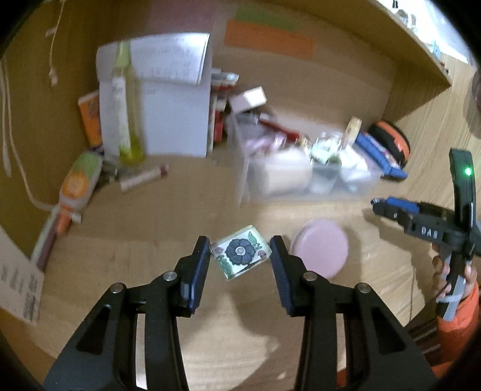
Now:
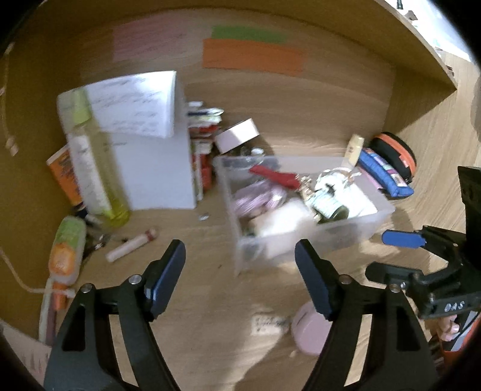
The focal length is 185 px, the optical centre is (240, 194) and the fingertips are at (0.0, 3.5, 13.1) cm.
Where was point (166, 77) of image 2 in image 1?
[203, 36]
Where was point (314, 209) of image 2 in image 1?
[311, 156]
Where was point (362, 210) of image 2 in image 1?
[354, 165]
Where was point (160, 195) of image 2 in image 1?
[176, 142]
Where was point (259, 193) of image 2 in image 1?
[264, 136]
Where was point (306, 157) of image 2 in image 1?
[307, 124]
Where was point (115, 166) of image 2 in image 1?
[141, 112]
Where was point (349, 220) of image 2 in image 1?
[342, 169]
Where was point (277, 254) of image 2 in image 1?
[276, 191]
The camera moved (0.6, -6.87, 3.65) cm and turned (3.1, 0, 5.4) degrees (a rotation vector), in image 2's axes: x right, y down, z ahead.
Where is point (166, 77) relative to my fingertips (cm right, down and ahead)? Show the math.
Same point in image 1: (203, 36)
Lens distortion: too large to triangulate
Depth ≈ 13.6 cm
Right of the camera ≈ -6.9 cm
Down from the camera ≈ -10.9 cm
Offset = (right, down, depth) − fingertips = (-6.9, -10.9, 13.6) − (0.0, 3.5, 13.1) = (-6.9, -14.4, 0.5) cm
Between the fingers? no
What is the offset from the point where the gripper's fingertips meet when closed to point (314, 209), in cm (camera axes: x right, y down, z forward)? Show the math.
Same point in image 1: (311, 156)
Lens distortion: too large to triangulate
Depth ≈ 22.1 cm
Right of the camera ≈ 9.3 cm
Down from the camera ≈ 1.8 cm
Offset = (right, down, depth) − fingertips = (9.3, 1.8, 22.1) − (0.0, 3.5, 13.1) = (9.3, -1.7, 9.0) cm
Between the fingers? no
